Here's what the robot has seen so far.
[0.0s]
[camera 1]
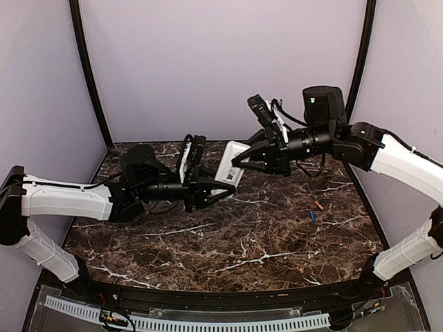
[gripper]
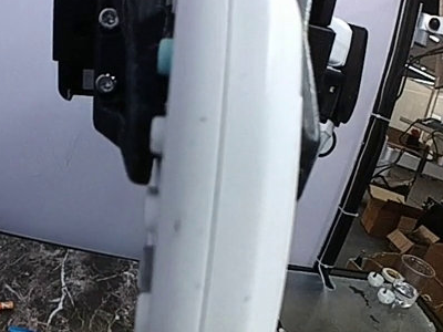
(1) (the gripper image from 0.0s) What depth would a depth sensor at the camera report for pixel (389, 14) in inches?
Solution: The camera is 25.9 inches from pixel (389, 14).
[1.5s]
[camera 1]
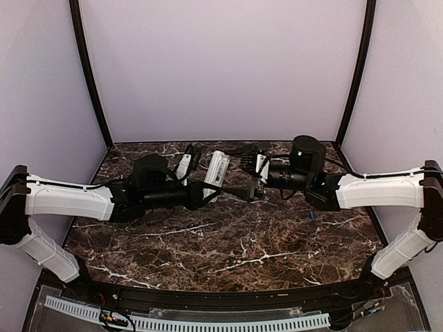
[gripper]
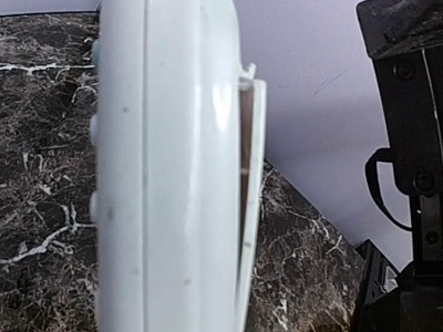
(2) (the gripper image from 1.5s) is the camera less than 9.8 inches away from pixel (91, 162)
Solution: Nope.
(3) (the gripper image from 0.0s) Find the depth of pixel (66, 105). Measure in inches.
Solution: Approximately 24.5 inches.
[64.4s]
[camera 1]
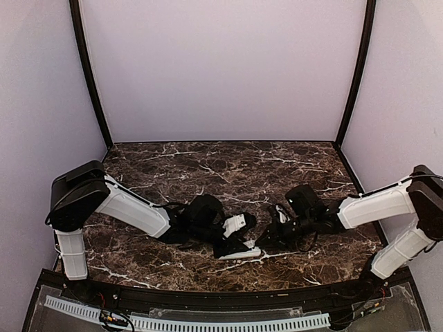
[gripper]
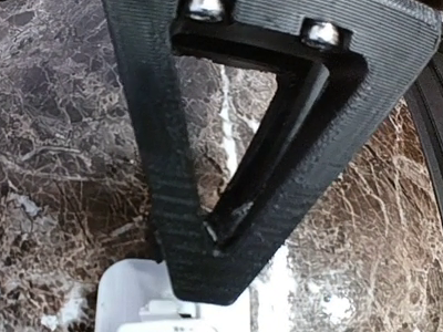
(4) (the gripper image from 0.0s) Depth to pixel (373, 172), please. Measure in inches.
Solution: 29.8 inches from the camera.
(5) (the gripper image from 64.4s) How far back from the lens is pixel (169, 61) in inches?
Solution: It's 2.5 inches away.
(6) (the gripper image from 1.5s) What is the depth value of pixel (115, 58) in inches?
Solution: It's roughly 1.8 inches from the lens.
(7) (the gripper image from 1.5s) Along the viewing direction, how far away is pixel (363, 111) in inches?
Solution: Approximately 25.2 inches.
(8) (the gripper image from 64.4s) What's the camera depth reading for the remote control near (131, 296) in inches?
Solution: Maybe 4.2 inches.
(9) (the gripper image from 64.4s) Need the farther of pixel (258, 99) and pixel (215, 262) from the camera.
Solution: Pixel (258, 99) is the more distant one.
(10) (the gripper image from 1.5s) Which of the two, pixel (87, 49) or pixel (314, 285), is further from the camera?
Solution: It would be pixel (87, 49).
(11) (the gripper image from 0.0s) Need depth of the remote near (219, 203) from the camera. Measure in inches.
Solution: Around 1.9 inches.
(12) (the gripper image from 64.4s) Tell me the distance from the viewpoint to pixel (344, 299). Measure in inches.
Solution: It's roughly 5.6 inches from the lens.
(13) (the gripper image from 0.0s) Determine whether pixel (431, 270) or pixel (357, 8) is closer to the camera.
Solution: Pretty sure it's pixel (357, 8).
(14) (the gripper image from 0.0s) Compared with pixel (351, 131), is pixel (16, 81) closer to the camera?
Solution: Yep.
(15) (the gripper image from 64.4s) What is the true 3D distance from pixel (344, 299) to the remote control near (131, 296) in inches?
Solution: Estimated: 3.4 inches.
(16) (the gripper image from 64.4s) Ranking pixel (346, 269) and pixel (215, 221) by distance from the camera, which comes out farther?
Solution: I think pixel (346, 269).
